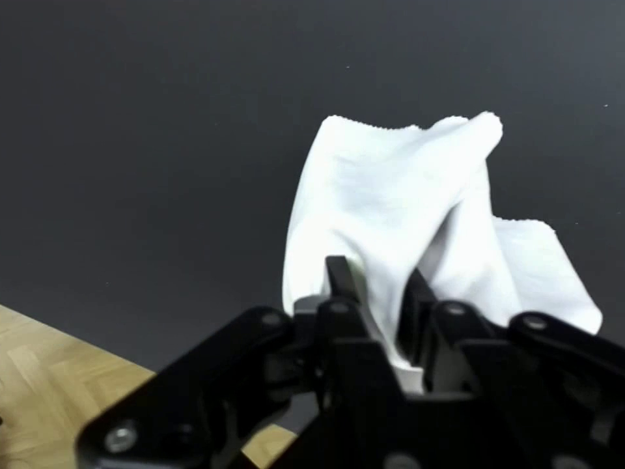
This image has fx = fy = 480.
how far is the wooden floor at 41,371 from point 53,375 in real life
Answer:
Around 39mm.
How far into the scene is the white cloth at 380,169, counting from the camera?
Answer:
Around 187mm.
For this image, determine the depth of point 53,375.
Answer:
Around 1470mm.
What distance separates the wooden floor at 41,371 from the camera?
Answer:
Around 1468mm.
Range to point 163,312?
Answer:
Around 445mm.
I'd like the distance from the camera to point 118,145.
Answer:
Around 388mm.
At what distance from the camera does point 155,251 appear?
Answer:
Around 421mm.
